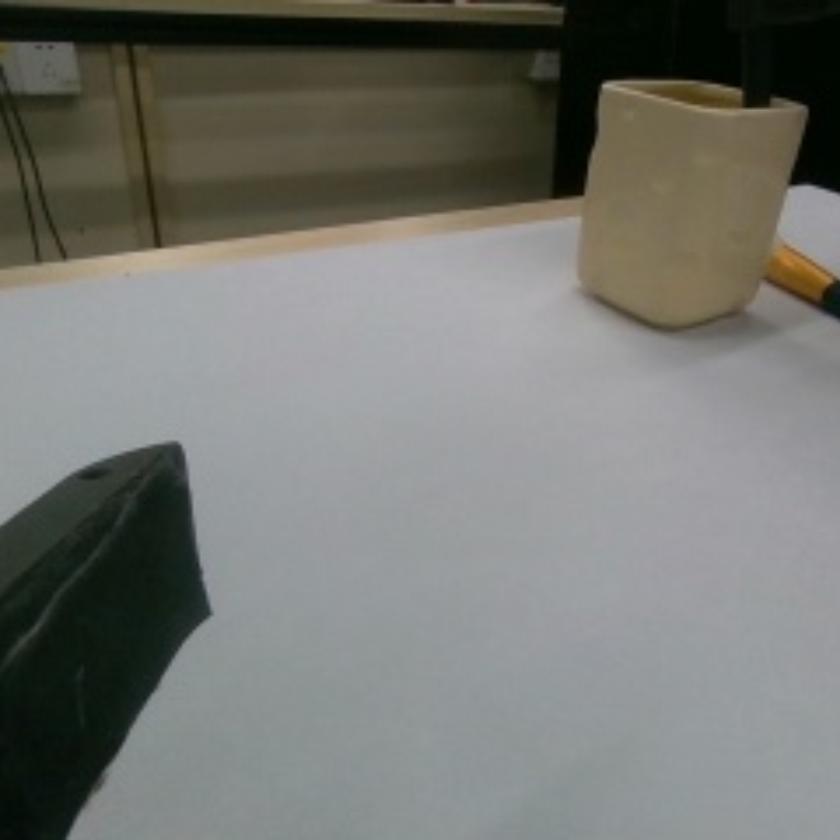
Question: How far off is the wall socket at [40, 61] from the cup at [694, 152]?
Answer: 1271 millimetres

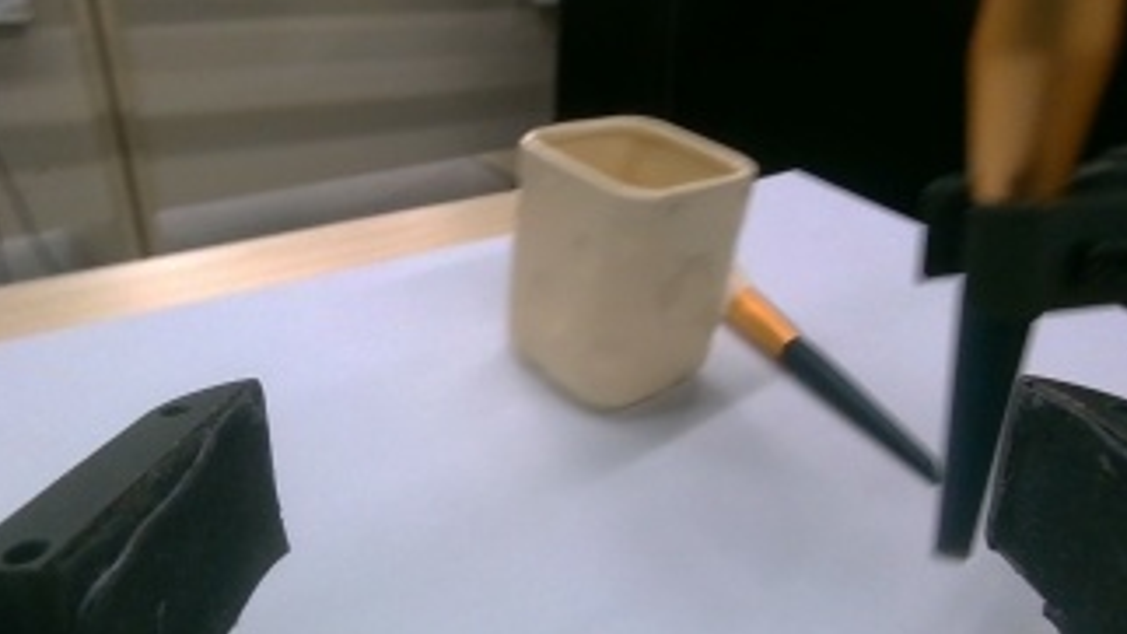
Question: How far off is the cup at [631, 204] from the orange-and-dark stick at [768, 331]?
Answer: 149 millimetres

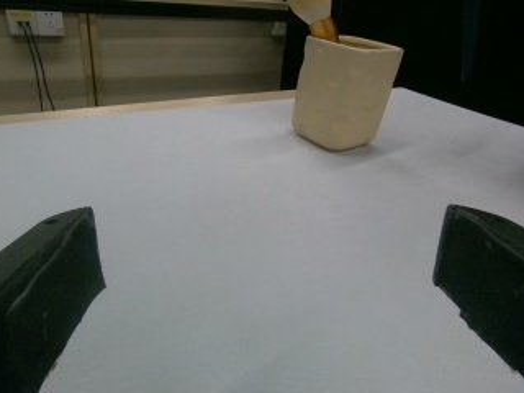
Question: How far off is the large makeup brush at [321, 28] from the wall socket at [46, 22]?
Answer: 1225 millimetres

